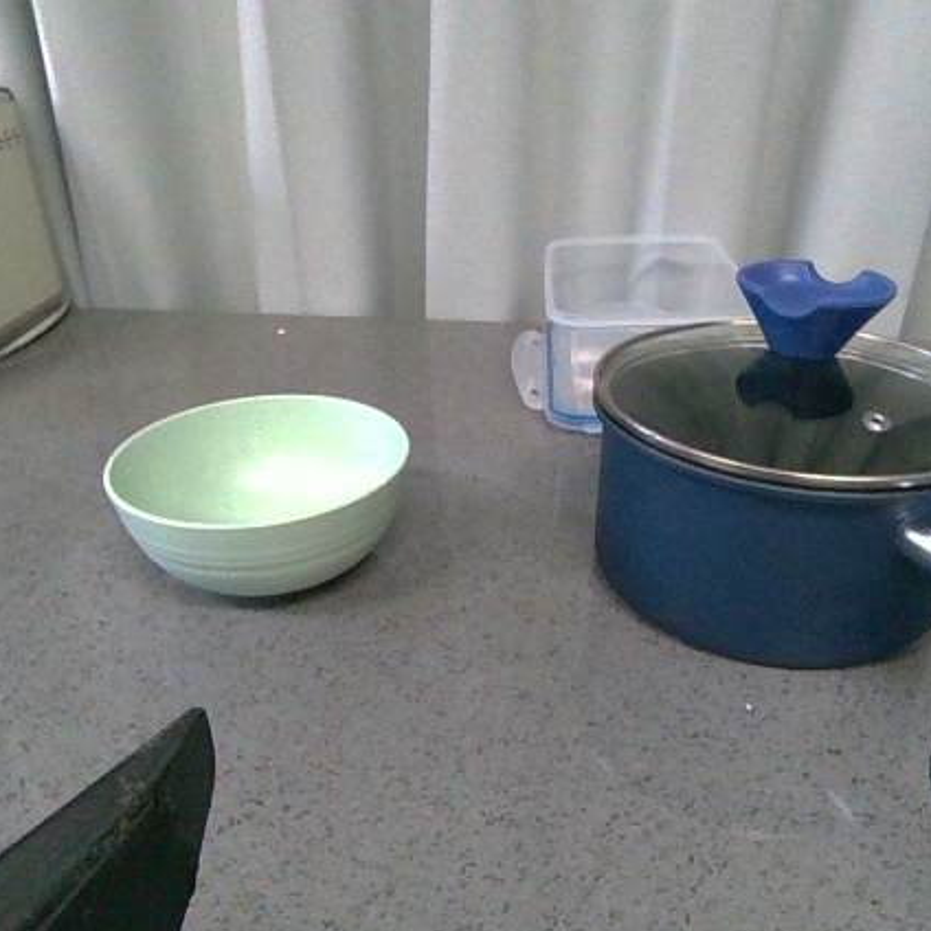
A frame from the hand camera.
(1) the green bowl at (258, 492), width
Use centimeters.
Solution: Looks like 11.8 centimeters.
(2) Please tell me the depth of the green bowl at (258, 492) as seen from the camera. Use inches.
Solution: It's roughly 17.4 inches from the lens.
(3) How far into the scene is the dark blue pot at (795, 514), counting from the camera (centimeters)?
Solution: The camera is 30.5 centimeters from the dark blue pot at (795, 514).
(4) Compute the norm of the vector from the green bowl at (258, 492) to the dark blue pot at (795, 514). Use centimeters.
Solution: It comes to 26.3 centimeters.
